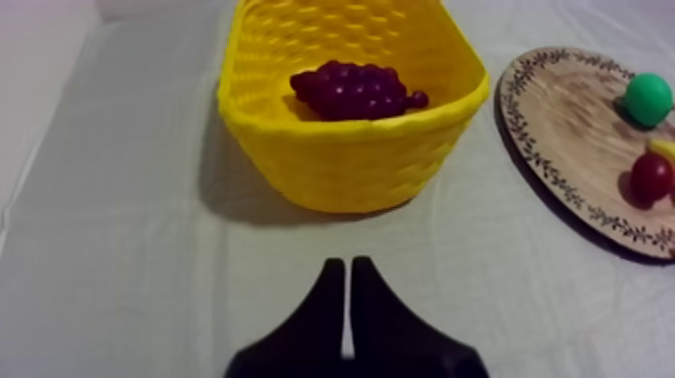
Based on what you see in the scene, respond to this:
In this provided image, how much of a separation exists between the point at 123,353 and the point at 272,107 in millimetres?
273

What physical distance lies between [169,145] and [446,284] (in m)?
0.297

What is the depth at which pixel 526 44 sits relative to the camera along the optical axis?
0.474 metres

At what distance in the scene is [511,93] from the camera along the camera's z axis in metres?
0.395

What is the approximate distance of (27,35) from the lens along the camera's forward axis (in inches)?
14.21

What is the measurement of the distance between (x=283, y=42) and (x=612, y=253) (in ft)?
1.298

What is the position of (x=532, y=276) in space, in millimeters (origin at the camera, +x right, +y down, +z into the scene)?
(159, 69, 282)

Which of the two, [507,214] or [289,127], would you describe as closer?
[289,127]

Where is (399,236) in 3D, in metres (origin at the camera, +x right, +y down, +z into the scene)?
(0.050, 0.036, 0.308)

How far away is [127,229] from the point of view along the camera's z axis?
31.5 centimetres

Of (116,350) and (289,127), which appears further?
(116,350)

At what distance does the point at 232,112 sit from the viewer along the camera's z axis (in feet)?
0.778

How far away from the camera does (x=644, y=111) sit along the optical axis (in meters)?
0.355

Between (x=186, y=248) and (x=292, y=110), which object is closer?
(x=186, y=248)

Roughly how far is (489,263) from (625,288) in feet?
0.453

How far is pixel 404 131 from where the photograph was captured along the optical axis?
231 millimetres

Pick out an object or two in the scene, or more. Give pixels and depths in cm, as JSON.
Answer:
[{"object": "yellow basket", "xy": [352, 165], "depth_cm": 25.1}, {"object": "cloth", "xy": [121, 251], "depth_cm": 30.2}, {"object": "wooden board", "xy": [563, 112], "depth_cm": 39.1}]

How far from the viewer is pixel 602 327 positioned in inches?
9.79
